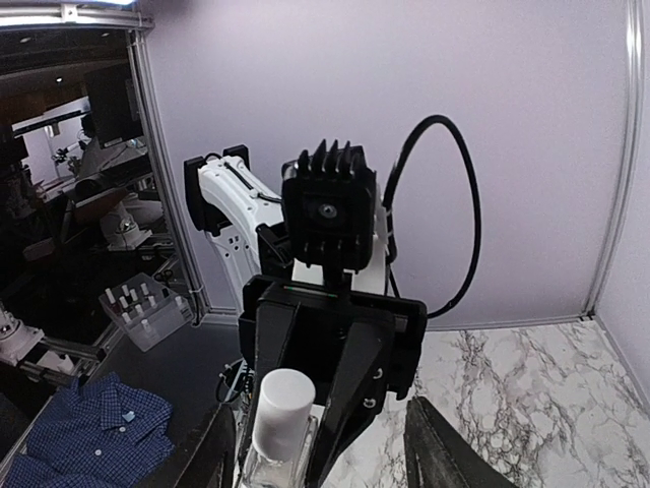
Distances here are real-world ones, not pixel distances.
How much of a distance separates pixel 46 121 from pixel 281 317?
3.947m

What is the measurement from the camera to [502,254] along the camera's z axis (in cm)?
69.5

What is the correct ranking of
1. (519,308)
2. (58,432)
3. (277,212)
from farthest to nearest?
(519,308) > (58,432) > (277,212)

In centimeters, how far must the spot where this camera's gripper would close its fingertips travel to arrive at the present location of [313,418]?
3.5

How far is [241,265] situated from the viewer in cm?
52.8

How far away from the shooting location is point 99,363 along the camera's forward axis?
2.394 ft

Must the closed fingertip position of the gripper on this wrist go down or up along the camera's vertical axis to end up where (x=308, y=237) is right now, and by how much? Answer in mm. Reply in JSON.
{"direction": "up", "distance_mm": 53}

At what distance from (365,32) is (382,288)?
545 millimetres

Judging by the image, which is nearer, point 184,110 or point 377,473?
point 377,473

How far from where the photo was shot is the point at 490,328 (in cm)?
71.4

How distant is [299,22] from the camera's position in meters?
0.560

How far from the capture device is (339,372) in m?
0.142

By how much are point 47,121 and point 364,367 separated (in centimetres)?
400.4

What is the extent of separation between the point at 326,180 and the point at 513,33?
0.639m

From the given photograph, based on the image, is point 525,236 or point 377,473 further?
point 525,236

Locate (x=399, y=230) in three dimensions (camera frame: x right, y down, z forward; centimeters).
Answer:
(17.3, -2.3, 71.0)

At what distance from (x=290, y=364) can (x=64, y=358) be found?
91.3cm

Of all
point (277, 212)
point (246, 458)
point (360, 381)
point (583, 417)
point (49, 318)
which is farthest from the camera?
point (49, 318)

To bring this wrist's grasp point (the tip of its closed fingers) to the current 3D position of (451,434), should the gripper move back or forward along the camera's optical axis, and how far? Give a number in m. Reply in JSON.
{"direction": "back", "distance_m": 0.024}

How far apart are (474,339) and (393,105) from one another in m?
0.514

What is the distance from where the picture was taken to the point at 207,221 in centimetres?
48.8

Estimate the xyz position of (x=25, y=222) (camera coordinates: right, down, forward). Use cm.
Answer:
(-261.4, -17.2, 240.2)

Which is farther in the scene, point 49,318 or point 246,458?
point 49,318

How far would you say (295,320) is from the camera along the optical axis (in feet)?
0.532

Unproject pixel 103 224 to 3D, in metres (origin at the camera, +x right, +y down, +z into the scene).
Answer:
(-0.897, -0.072, 1.290)

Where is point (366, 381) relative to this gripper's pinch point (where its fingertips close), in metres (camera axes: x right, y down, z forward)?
(0.021, 0.009, 0.049)

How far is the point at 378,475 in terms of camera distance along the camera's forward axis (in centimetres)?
45.5
